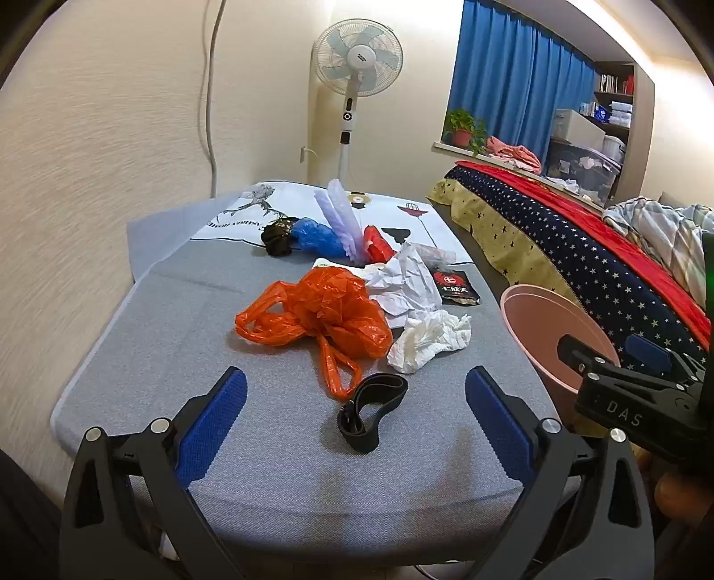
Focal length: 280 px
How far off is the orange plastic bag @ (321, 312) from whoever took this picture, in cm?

Estimated at 23.0 centimeters.

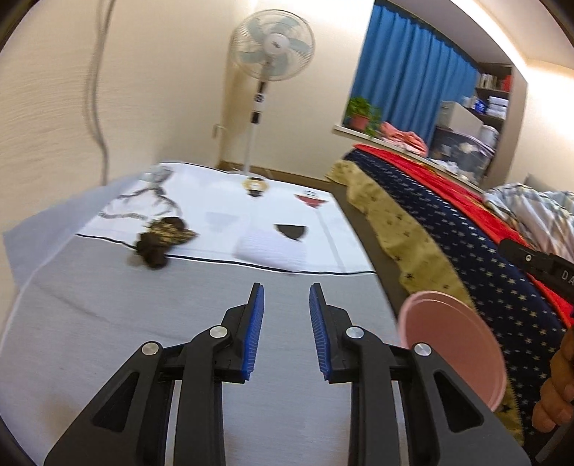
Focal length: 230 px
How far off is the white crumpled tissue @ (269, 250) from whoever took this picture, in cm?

Estimated at 33.6 centimeters.

